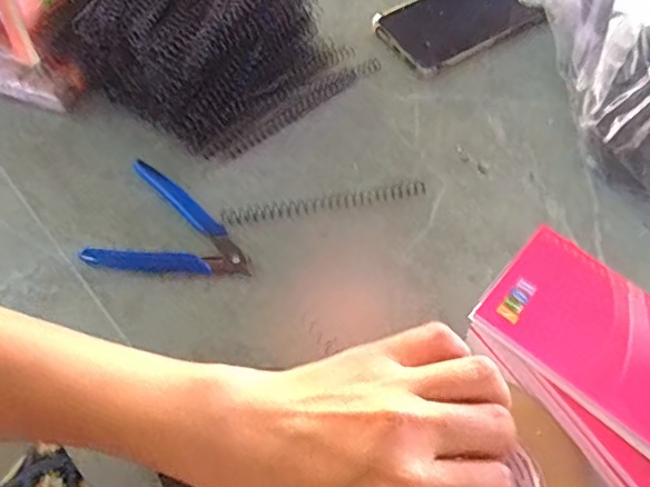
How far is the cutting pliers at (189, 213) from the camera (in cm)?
45.9
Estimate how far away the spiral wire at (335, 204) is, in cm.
48.0
